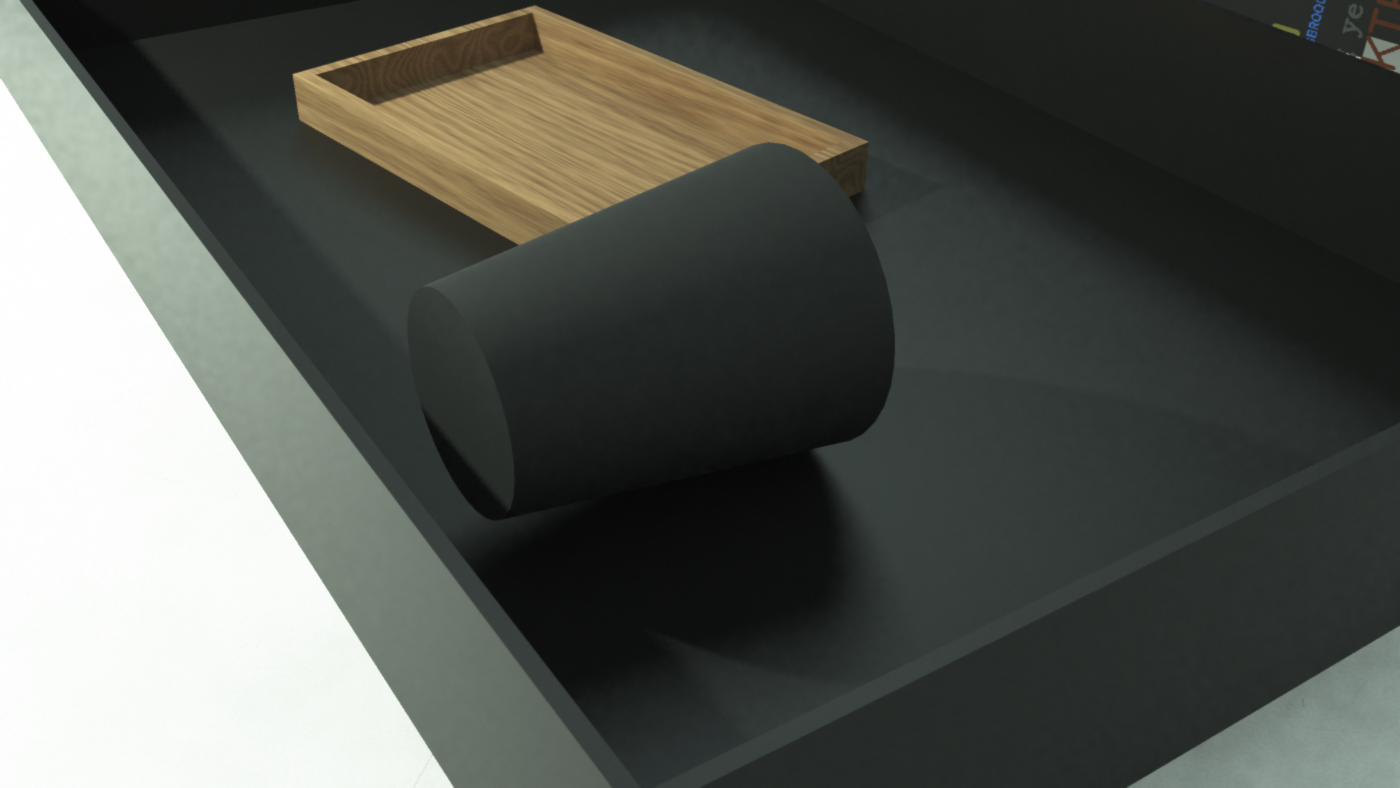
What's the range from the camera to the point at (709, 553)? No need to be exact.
The depth is 403 millimetres.
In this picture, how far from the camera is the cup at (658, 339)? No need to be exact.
366 millimetres, roughly.
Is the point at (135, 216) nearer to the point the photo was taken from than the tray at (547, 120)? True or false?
True
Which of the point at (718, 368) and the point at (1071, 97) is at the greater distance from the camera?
The point at (1071, 97) is more distant.
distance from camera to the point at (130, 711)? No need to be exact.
Looks like 354 millimetres.
